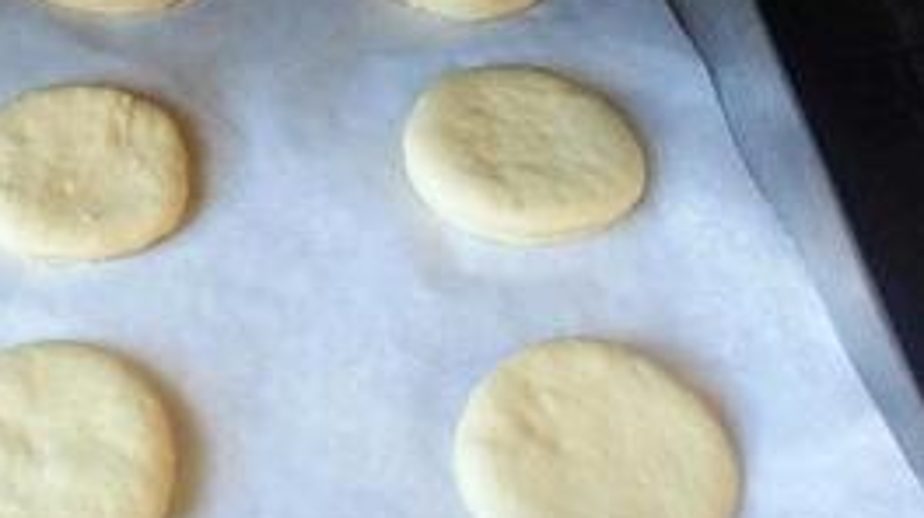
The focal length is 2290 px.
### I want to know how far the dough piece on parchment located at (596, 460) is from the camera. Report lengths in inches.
It's 22.2 in away.

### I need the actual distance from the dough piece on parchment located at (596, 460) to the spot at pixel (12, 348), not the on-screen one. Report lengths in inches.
About 5.9 in.

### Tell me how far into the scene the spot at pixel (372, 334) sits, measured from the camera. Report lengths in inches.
I'd say 23.4 in.

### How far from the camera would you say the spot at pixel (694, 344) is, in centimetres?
Somewhere near 59.1 cm.

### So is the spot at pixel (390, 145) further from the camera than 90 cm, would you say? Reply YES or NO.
NO

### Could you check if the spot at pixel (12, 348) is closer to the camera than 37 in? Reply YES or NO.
YES

